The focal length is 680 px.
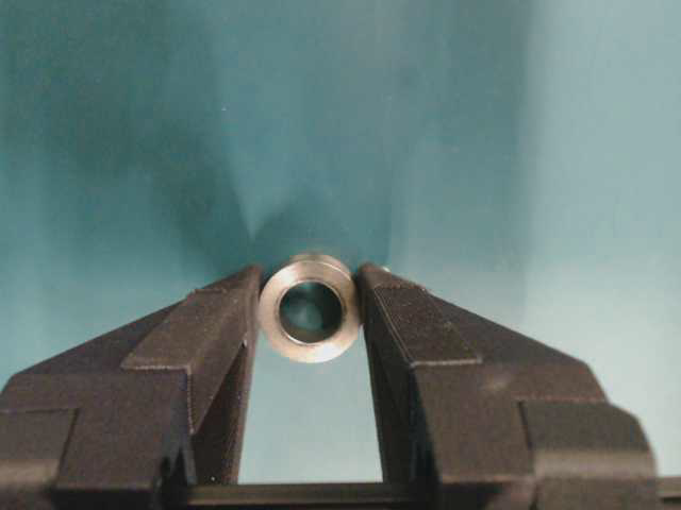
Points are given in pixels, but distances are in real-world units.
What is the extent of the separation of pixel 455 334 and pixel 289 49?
0.270 ft

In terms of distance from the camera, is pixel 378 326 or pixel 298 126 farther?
pixel 298 126

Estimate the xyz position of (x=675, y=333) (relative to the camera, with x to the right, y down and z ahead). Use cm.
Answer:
(9.0, 2.2, 17.6)

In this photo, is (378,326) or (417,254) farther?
(417,254)

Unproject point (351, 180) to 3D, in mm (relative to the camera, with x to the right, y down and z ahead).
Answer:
(6, -17, 165)

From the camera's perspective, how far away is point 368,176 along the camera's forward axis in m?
0.165

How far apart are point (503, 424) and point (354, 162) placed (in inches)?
3.56

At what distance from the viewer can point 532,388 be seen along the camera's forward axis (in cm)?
9.1

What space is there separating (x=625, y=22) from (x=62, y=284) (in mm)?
150

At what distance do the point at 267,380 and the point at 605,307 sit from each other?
0.294 ft

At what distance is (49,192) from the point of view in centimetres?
16.5

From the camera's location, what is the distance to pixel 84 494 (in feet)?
0.267

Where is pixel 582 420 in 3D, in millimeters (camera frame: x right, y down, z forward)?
(31, 21, 82)

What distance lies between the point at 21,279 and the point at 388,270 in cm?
9.3

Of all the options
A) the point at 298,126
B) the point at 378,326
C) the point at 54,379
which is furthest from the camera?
the point at 298,126

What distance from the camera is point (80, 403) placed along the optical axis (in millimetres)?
89

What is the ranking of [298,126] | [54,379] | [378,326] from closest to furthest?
[54,379]
[378,326]
[298,126]

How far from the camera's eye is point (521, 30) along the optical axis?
0.516ft

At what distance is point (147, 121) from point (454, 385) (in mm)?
104

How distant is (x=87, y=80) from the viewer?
0.522 feet

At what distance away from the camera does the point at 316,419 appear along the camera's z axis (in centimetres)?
18.0

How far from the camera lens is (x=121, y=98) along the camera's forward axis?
0.160 metres
